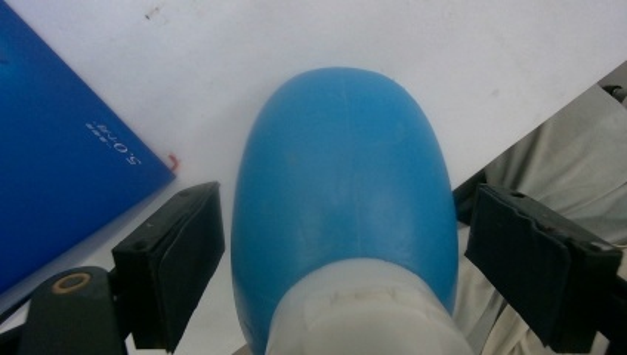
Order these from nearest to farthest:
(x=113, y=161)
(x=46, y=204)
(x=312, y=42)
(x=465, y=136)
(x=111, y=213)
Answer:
(x=46, y=204), (x=111, y=213), (x=113, y=161), (x=312, y=42), (x=465, y=136)

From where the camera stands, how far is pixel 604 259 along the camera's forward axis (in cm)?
6.4

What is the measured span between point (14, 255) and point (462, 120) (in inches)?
9.62

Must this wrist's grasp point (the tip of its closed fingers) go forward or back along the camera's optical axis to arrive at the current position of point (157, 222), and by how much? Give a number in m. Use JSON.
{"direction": "back", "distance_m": 0.036}

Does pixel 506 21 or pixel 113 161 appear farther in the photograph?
pixel 506 21

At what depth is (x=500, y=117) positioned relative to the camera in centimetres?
22.5

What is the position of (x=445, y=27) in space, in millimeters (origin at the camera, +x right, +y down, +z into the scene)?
(86, -98, 208)

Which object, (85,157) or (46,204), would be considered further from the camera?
(85,157)

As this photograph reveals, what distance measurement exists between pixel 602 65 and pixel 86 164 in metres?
0.325

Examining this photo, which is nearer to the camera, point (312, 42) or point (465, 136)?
point (312, 42)

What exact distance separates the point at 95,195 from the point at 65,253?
35mm

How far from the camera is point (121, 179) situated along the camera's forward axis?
6.89 inches

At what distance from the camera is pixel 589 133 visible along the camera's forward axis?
35.0 cm

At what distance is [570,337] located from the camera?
0.226 ft

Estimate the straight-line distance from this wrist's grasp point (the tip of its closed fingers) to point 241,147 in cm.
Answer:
12.8

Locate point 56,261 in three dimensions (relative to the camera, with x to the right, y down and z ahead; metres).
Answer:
(-0.098, 0.032, 0.122)

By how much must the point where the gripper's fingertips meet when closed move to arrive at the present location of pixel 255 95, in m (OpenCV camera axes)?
(-0.049, -0.062, 0.101)

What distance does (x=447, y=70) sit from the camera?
21.5 centimetres

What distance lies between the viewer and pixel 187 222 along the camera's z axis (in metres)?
0.080

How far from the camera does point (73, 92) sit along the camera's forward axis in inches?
7.40

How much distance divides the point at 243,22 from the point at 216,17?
17mm

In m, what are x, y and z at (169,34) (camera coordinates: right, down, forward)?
(-0.092, -0.091, 0.202)

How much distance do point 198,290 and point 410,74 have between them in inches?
7.41

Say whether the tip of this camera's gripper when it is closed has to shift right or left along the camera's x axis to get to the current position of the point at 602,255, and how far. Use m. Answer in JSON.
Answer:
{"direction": "right", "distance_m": 0.048}

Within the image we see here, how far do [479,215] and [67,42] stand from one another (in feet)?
0.821

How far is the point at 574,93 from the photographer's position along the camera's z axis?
223 mm

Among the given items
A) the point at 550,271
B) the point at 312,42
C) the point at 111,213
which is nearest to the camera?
the point at 550,271
